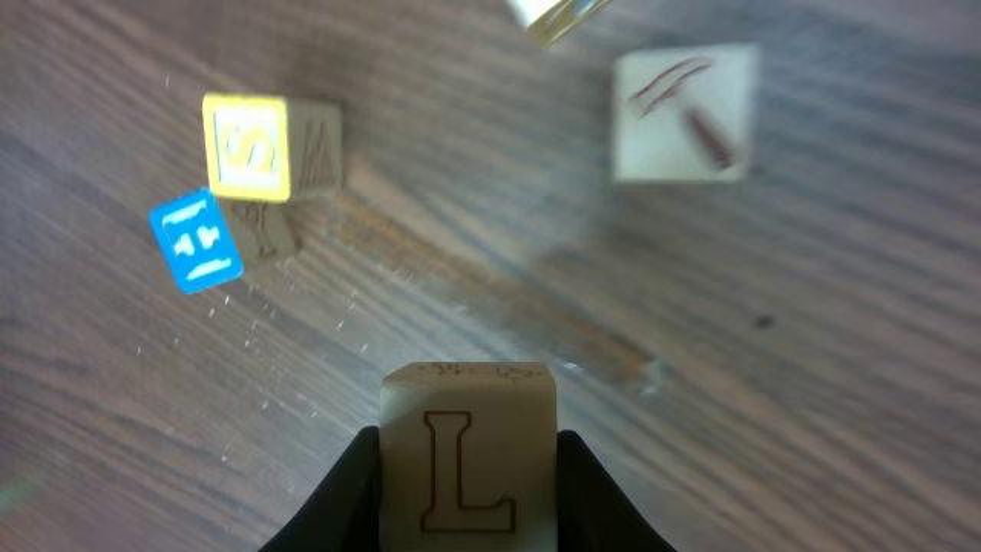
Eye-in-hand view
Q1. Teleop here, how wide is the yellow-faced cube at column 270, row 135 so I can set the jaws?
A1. 4.1 cm

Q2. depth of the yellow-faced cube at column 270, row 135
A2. 14.9 cm

